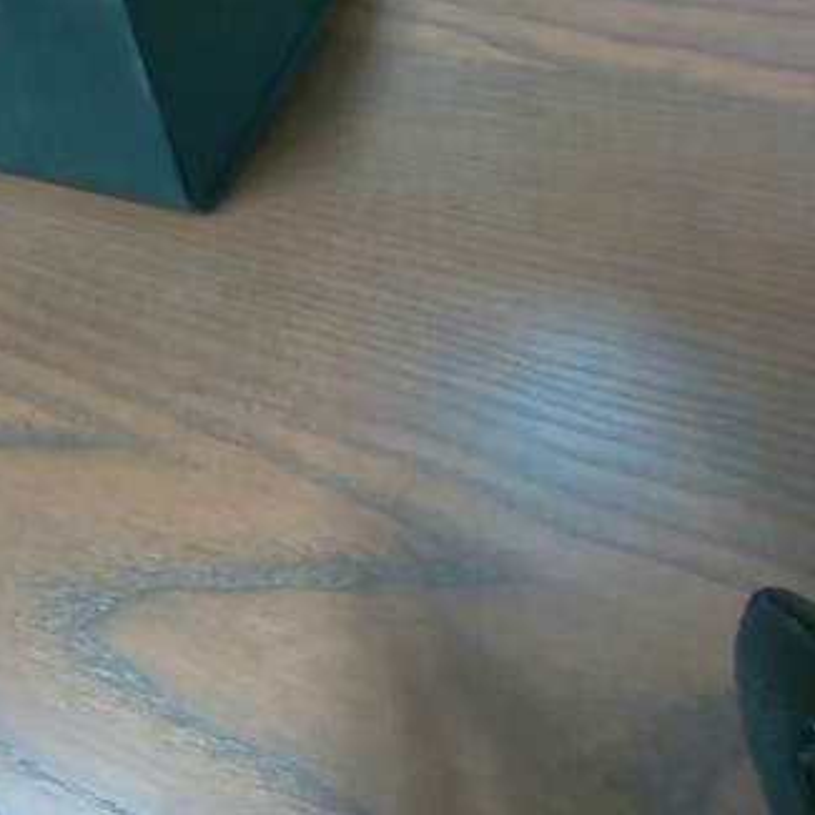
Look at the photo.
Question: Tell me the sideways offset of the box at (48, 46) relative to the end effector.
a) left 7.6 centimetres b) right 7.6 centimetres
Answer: a

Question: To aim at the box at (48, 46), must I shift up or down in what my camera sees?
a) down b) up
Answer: b

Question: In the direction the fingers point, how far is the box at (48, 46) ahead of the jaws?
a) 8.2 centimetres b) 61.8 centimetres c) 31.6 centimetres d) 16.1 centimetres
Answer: d

